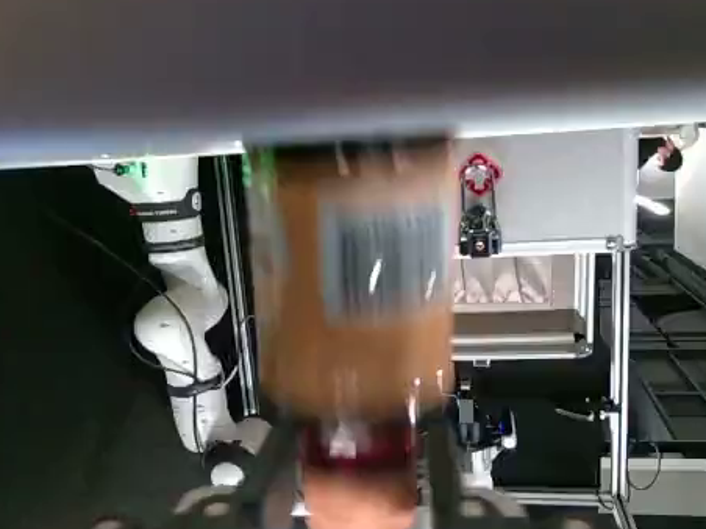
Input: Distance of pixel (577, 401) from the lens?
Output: 180.8 cm
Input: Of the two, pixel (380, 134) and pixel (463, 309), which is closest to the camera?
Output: Pixel (380, 134)
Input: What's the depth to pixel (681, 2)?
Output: 7.6 cm
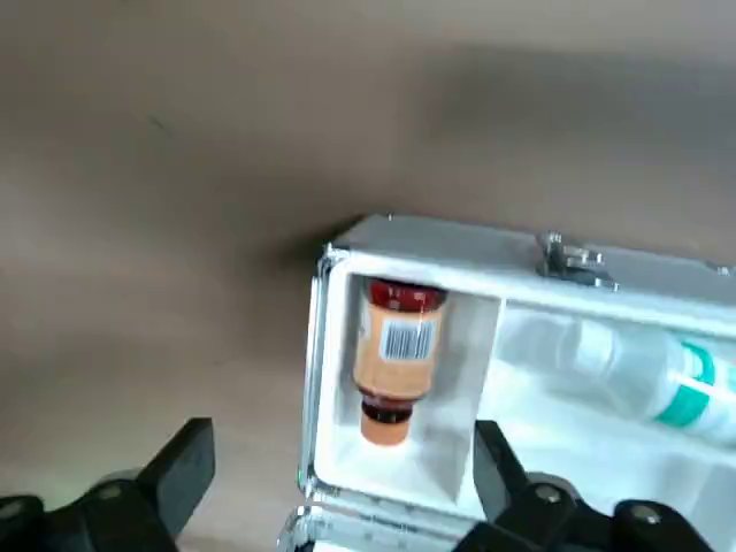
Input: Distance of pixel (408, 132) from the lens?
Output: 30.9 cm
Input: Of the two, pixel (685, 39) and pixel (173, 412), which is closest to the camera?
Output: Pixel (685, 39)
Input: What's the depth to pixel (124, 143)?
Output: 35.2 cm
